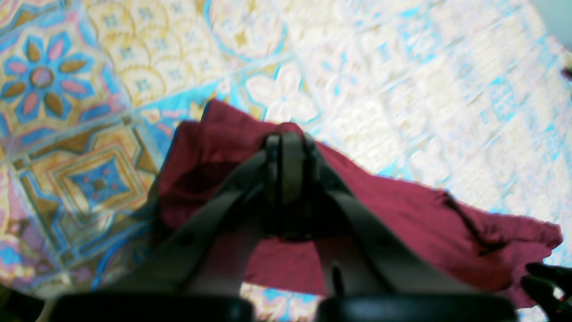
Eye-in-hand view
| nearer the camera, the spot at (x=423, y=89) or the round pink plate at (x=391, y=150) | Round pink plate not visible. |
| Euclidean the spot at (x=568, y=61)–the spot at (x=35, y=232) | 1.124 m. |
| depth of the spot at (x=468, y=24) | 0.442 m. |
| pixel of the patterned table | (x=67, y=89) |
